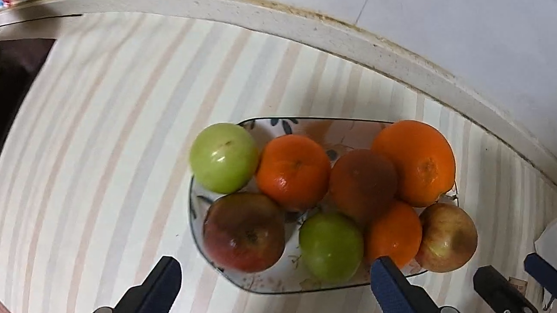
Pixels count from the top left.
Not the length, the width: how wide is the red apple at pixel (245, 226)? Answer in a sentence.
The width of the red apple at pixel (245, 226) is 5.9 centimetres.
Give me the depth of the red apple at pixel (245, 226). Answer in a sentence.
The red apple at pixel (245, 226) has a depth from the camera of 17.9 centimetres.
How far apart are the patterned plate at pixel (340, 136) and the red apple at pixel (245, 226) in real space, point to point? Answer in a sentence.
The distance of the patterned plate at pixel (340, 136) from the red apple at pixel (245, 226) is about 13.7 centimetres.
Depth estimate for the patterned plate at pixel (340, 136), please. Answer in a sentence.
The estimated depth of the patterned plate at pixel (340, 136) from the camera is 25.4 centimetres.
